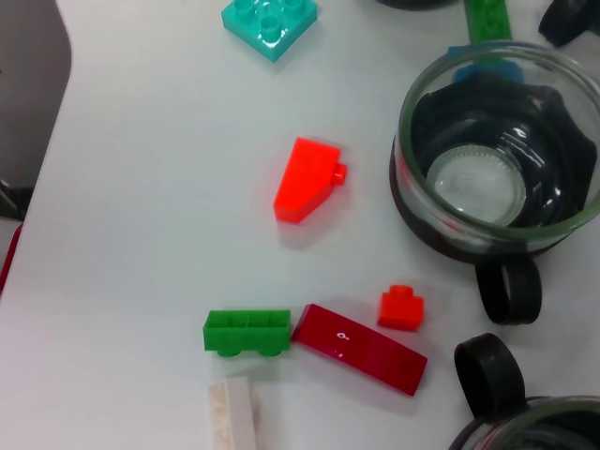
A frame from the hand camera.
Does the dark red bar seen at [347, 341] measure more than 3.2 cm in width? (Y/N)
N

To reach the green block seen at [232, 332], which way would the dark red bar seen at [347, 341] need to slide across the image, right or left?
left

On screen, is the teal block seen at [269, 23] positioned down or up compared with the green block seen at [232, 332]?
up

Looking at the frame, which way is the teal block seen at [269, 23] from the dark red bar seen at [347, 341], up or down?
up

